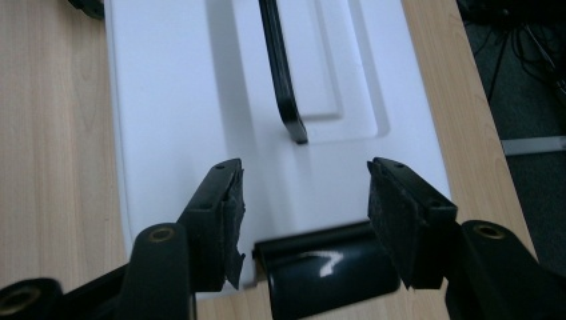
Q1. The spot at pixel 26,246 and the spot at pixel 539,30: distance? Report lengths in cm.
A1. ~192.4 centimeters

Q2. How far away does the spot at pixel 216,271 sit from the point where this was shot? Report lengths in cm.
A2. About 7.3 centimeters from the camera.

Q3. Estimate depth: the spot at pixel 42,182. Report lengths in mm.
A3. Depth: 241 millimeters.

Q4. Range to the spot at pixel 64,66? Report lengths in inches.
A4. About 10.3 inches.

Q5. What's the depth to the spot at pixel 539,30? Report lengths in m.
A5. The camera is 1.352 meters from the spot at pixel 539,30.

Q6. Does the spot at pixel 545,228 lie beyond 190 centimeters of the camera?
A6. No.

